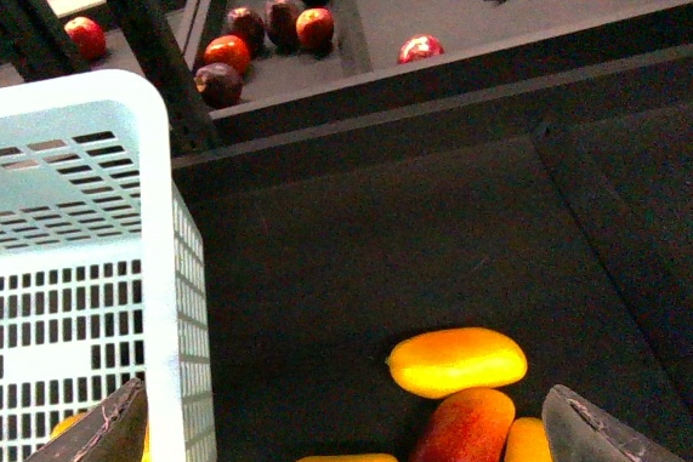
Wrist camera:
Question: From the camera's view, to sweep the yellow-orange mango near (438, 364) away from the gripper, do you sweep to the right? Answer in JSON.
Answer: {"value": "yes"}

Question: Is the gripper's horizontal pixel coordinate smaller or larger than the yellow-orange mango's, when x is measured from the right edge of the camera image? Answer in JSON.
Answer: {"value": "larger"}

